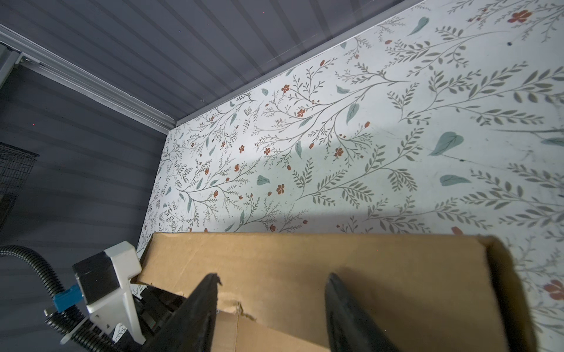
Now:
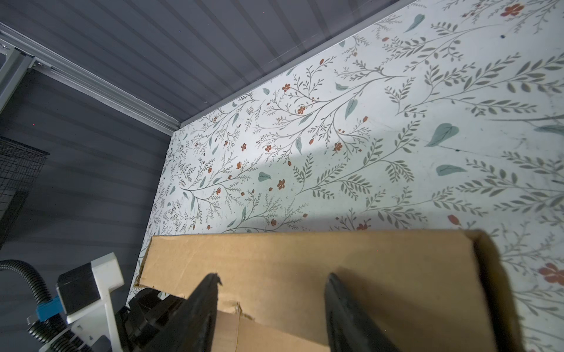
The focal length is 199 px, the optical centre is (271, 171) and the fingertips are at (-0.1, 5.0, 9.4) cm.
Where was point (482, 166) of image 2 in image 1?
[487, 178]
